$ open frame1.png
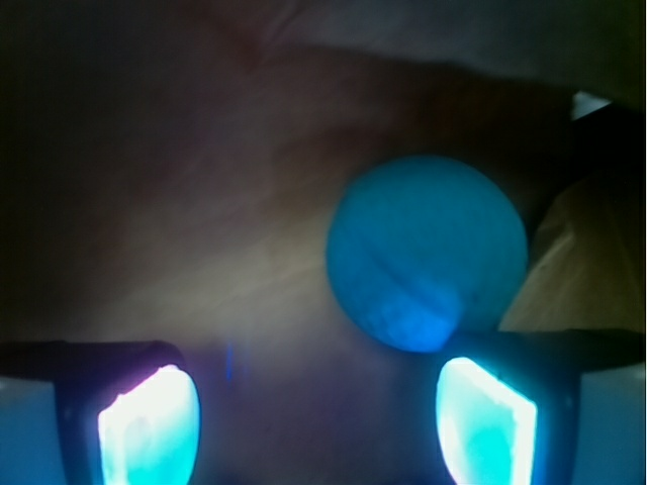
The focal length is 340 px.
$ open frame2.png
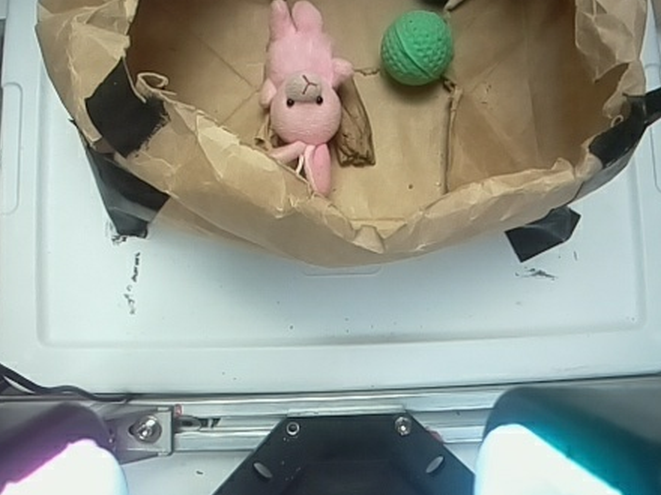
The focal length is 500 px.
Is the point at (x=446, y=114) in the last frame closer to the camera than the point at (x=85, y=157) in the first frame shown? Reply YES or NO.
NO.
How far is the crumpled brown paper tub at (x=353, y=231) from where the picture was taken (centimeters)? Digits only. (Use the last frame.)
17.4
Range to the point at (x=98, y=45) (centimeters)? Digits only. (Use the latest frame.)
18.0
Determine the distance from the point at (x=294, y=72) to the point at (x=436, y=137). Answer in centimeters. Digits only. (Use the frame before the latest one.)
4.4
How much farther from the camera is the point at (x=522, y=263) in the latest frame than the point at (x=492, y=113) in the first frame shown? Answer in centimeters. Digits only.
20.8
